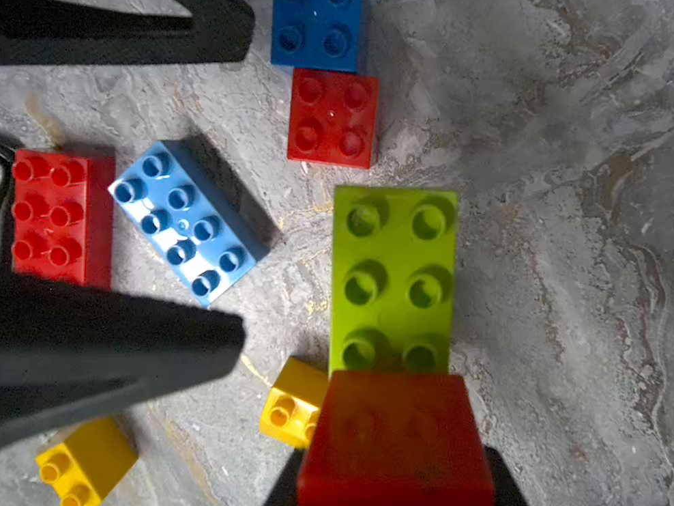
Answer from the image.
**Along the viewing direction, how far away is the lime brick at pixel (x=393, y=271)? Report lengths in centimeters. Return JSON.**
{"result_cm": 11.5}

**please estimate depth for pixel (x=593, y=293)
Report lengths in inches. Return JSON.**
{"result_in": 8.0}

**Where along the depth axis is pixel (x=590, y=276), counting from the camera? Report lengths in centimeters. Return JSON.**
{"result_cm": 20.1}

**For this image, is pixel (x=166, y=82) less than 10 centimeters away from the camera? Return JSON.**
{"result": false}

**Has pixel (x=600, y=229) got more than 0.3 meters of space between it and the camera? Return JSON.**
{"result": false}

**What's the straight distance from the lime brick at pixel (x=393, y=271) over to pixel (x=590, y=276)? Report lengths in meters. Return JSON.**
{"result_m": 0.135}

